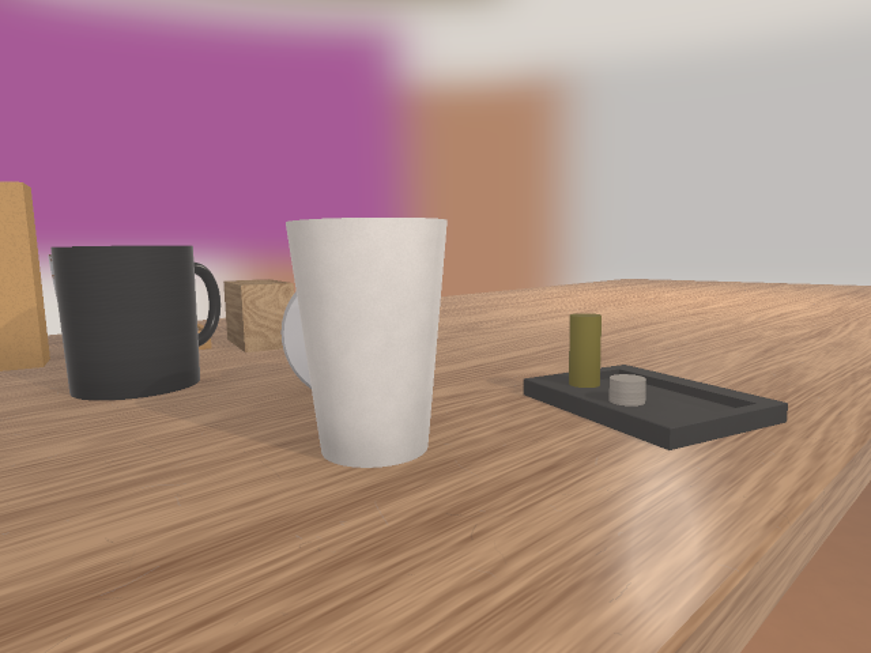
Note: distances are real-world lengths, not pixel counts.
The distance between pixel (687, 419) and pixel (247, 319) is 41.7 centimetres.
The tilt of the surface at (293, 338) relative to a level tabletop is 90 degrees.
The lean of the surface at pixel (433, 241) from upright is 6 degrees.
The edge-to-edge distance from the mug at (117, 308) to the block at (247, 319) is 5.2 centimetres.
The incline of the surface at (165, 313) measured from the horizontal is 89 degrees.
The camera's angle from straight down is 82 degrees.
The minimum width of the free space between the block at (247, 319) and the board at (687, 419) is 28.7 centimetres.
